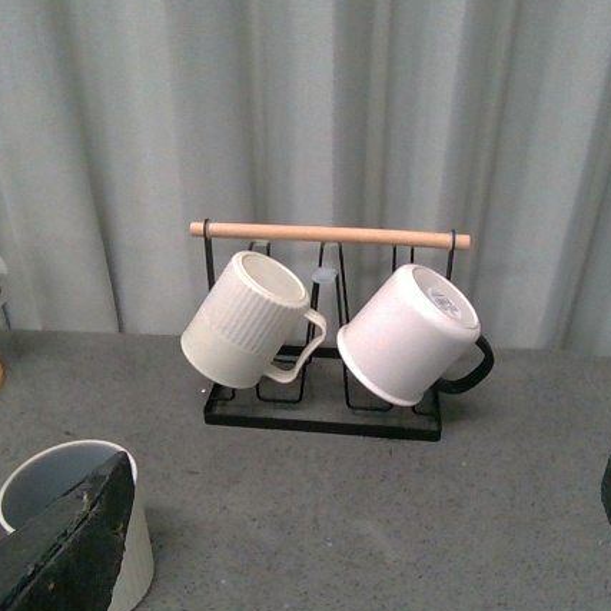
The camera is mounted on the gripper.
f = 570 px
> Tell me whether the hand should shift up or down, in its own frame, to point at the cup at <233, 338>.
Down.
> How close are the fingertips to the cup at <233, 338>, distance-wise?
Approximately 381 millimetres.
